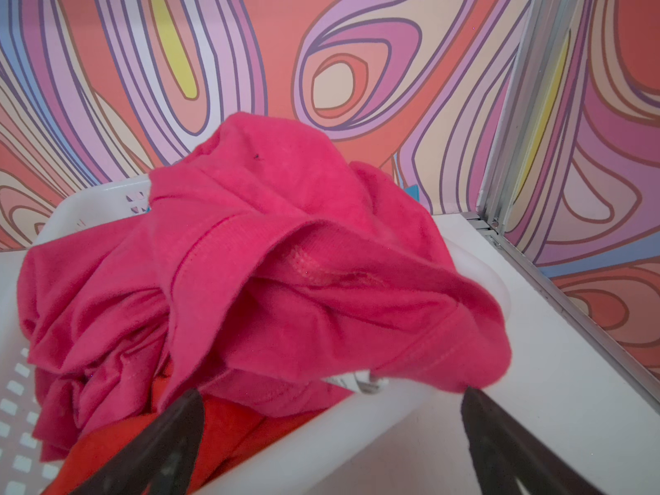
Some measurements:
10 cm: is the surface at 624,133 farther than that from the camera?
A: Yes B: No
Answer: A
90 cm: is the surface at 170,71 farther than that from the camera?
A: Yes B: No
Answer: B
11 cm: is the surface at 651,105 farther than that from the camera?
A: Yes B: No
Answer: A
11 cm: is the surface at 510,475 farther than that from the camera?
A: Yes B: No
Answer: B
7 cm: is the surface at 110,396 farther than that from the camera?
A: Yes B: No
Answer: A
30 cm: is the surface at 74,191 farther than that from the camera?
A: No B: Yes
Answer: B
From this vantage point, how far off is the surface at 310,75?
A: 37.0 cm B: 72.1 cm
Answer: A
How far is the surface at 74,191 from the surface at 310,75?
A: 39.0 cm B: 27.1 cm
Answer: A
